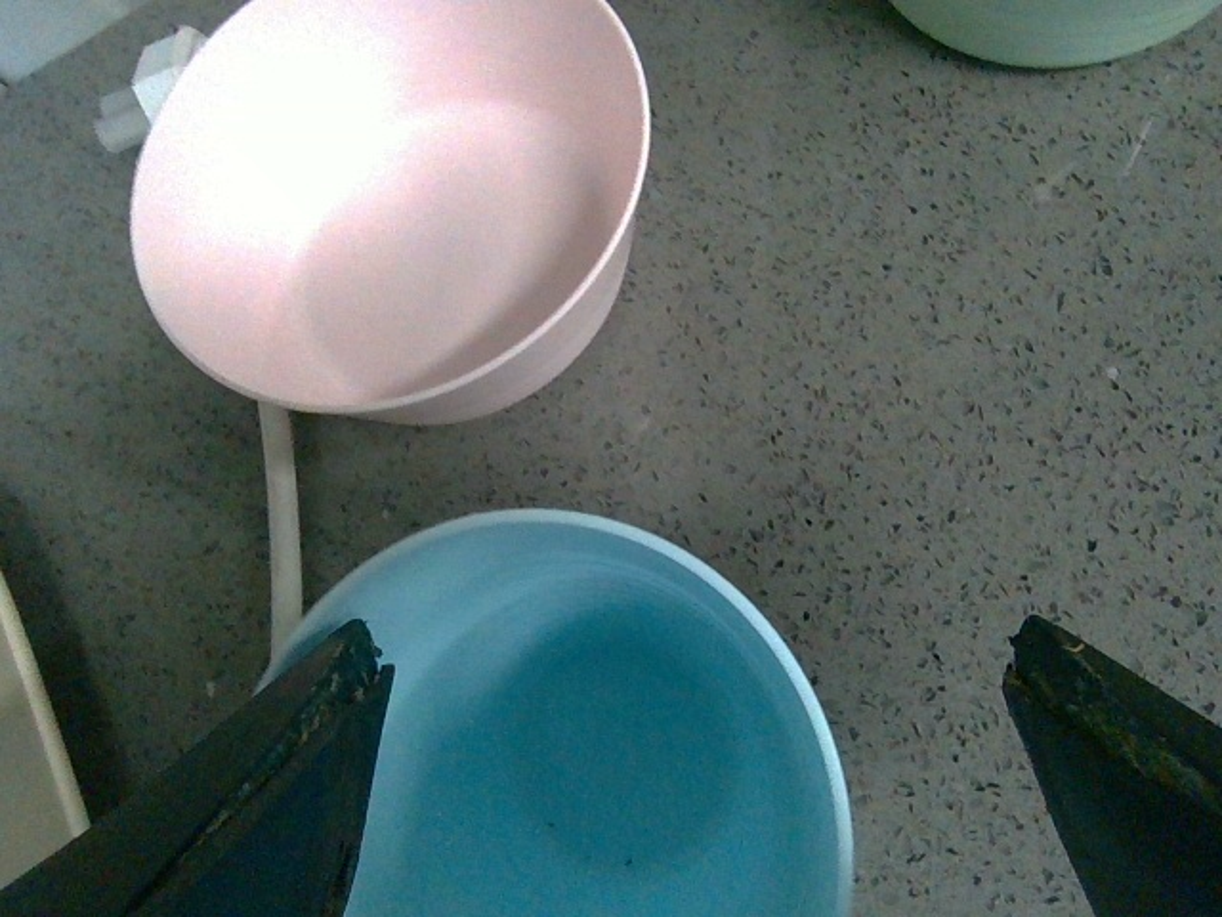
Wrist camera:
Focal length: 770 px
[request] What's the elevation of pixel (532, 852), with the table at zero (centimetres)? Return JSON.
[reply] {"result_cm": 0}
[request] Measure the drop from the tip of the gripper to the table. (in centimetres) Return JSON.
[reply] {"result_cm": 7}
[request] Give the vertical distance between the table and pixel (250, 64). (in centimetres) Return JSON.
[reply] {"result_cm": 4}
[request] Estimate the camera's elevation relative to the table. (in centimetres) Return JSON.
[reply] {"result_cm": 18}
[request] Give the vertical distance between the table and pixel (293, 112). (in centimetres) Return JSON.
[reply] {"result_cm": 3}
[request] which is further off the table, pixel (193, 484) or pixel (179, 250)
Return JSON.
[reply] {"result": "pixel (179, 250)"}
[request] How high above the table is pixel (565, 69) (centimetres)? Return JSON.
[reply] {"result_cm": 3}
